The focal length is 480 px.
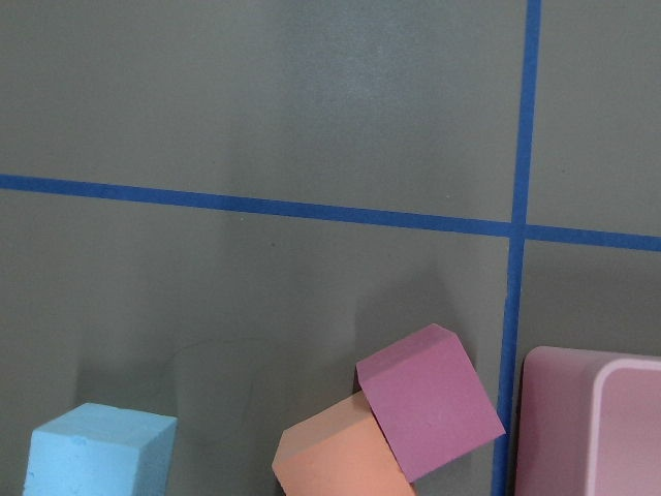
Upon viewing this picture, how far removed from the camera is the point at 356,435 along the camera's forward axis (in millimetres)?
255

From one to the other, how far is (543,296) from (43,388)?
34.7 centimetres

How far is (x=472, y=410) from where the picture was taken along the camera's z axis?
25.0 centimetres

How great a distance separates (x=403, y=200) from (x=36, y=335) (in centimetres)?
26.8

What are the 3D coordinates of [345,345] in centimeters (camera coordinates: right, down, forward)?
(1.0, 6.8, 32.4)

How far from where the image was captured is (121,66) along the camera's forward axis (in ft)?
1.100

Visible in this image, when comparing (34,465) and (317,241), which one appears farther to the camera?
(317,241)

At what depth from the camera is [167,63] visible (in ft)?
1.100

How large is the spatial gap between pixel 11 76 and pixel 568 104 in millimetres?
392

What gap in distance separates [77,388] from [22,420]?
4.4 cm

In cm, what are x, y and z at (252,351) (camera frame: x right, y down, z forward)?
(-5.3, 7.2, 32.4)

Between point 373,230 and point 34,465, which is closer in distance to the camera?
point 34,465

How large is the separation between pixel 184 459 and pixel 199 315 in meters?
0.097

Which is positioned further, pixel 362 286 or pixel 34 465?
pixel 362 286

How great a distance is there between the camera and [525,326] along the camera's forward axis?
1.066ft

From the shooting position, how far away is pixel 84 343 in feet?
1.065

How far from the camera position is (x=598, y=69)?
333 mm

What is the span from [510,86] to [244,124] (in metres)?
0.188

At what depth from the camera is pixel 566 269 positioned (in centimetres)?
32.7

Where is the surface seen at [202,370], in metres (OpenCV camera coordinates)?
(-0.087, 0.084, 0.323)

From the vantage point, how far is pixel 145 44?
33.6 cm
